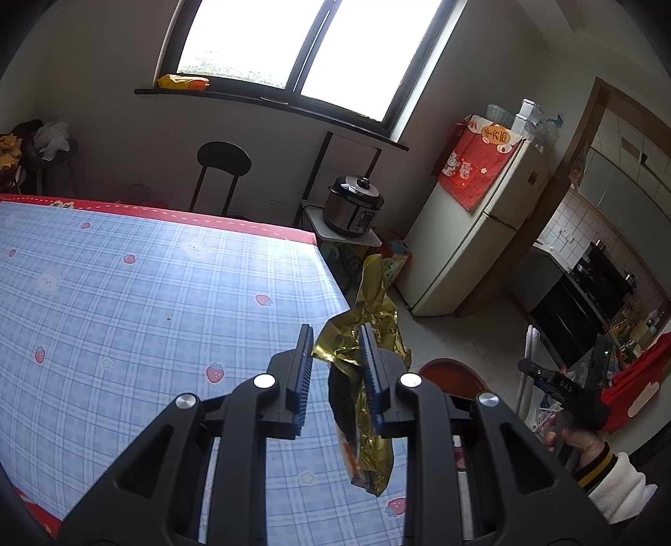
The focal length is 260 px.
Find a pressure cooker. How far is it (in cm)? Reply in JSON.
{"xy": [355, 206], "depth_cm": 121.0}
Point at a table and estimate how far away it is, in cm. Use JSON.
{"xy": [146, 294], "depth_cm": 33.4}
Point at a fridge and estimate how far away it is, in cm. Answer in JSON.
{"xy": [482, 227], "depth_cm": 128.9}
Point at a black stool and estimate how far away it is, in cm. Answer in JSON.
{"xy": [224, 167], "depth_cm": 90.1}
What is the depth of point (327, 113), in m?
1.30
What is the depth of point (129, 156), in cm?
89.7
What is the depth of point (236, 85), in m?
1.00
